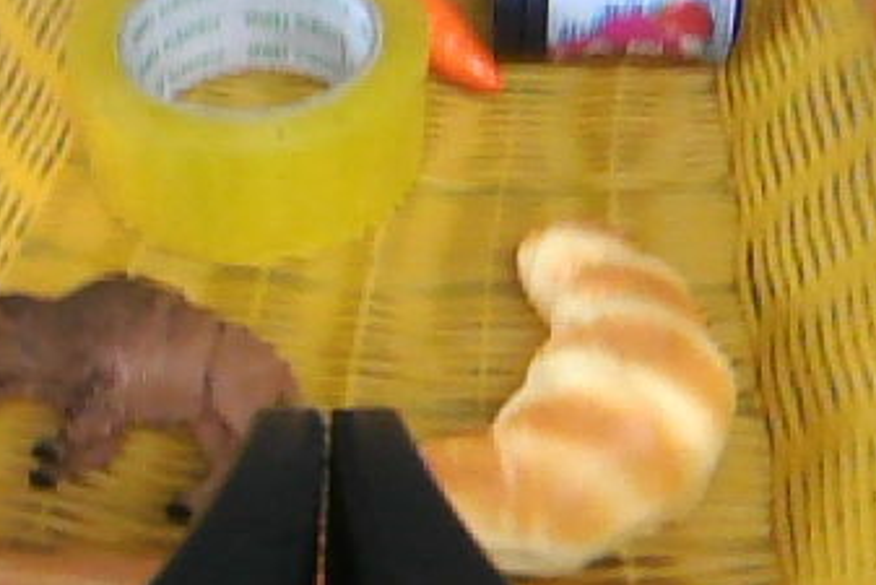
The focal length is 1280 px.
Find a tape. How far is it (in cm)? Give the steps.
Location: (209, 180)
Endpoints: (71, 97), (425, 97)
Span in pixels = 425 - 71 = 354 px
Physical span: about 10.3 cm
Depth = focal length * physical span / span in pixels = 1280 * 10.3 / 354 = 37.2 cm
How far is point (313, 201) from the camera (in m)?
0.369
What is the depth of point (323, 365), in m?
0.354
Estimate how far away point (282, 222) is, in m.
0.371
